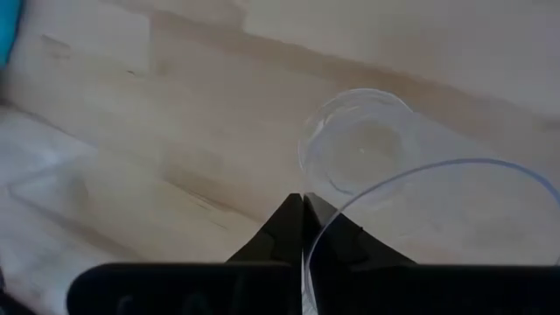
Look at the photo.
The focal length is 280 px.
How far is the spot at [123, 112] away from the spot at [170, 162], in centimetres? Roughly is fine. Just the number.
6
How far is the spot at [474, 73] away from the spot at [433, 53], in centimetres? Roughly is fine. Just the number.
2
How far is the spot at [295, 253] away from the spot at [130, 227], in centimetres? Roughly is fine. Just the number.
30
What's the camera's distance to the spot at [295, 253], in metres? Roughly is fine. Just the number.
0.06
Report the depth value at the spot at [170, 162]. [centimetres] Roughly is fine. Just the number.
25
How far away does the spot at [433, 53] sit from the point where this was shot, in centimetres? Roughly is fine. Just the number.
15
